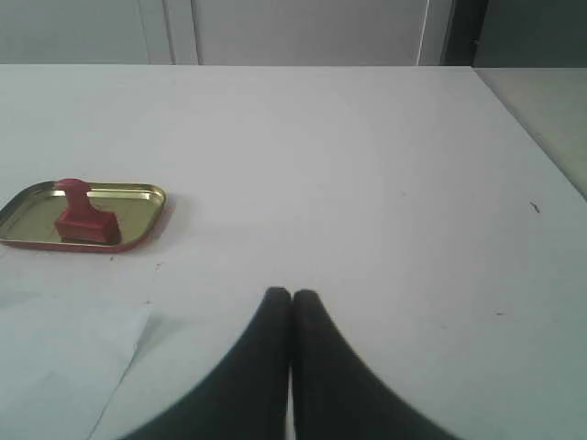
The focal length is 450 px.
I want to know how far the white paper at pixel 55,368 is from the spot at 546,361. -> 12.1 in
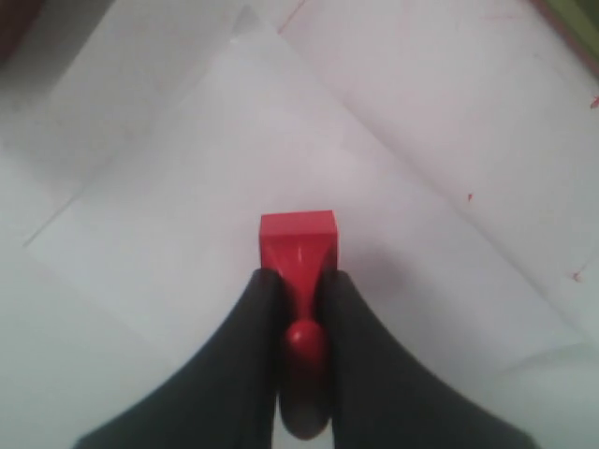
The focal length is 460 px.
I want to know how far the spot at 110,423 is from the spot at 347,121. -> 4.3 in
